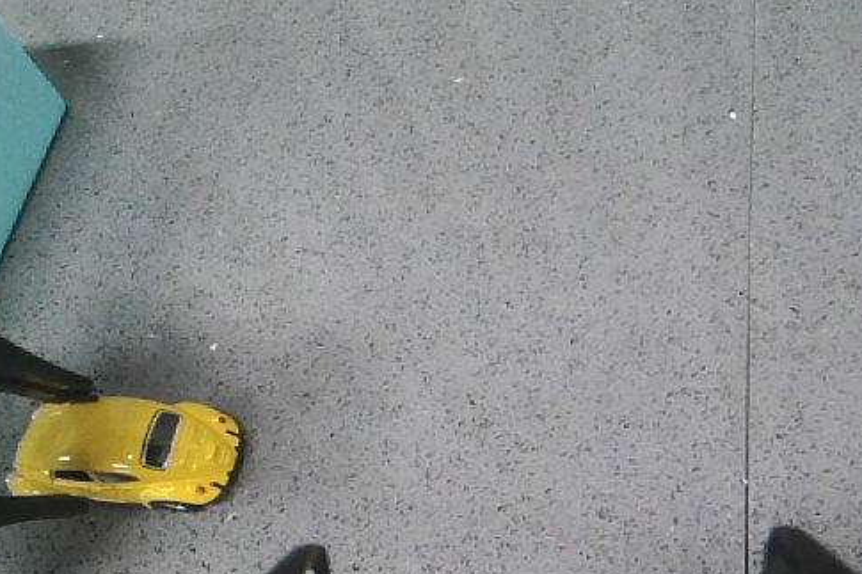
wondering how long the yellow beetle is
roughly 9.1 cm
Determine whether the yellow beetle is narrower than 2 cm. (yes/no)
no
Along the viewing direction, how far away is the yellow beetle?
roughly 36.8 cm
